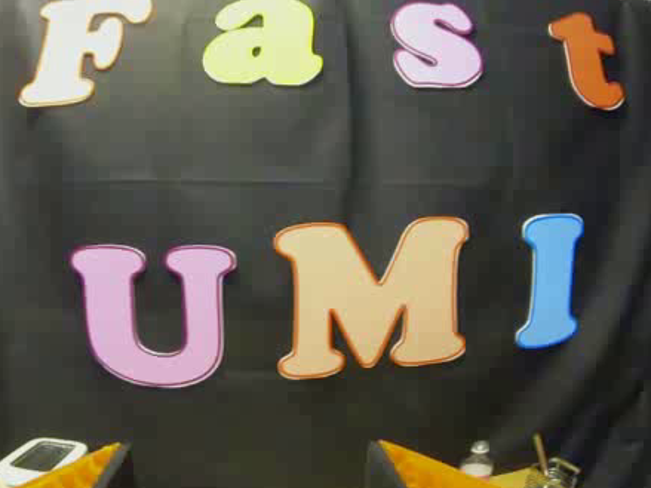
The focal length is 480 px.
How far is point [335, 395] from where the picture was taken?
roughly 78.4 centimetres
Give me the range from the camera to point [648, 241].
roughly 76.4 centimetres
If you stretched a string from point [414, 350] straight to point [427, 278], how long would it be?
roughly 14.5 centimetres
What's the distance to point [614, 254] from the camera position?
roughly 80.3 centimetres
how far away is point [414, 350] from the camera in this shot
roughly 79.9 centimetres
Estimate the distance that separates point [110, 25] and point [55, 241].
roughly 46.4 centimetres
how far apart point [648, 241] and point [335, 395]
roughly 67.8 centimetres
